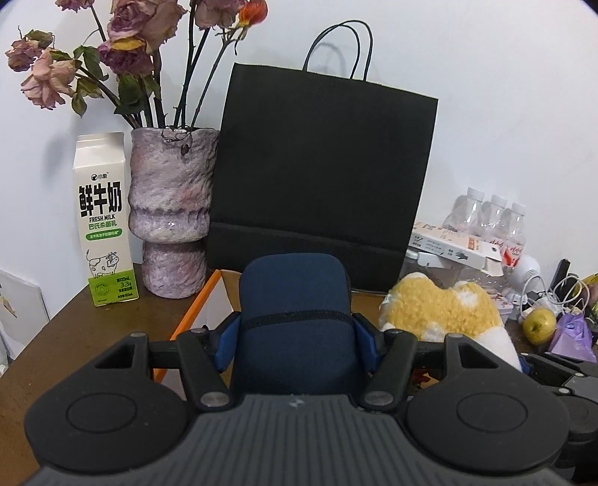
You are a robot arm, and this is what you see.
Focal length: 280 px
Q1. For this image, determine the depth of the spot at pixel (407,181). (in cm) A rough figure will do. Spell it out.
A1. Thirty-one centimetres.

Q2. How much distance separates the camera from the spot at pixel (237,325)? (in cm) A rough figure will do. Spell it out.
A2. Thirteen centimetres.

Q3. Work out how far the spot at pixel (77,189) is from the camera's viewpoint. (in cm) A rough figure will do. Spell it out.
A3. Twenty-six centimetres.

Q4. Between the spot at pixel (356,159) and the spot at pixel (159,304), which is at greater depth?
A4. The spot at pixel (159,304).

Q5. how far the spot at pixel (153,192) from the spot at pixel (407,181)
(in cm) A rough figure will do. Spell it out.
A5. Thirty-one centimetres.

